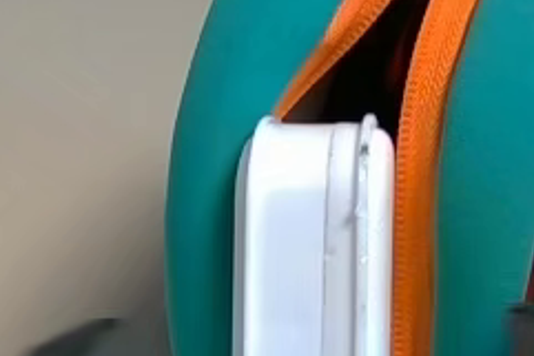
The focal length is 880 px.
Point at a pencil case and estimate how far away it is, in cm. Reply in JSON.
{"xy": [311, 330], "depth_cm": 16.2}
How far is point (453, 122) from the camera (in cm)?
16.0
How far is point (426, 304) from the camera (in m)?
0.17
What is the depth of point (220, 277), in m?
0.17
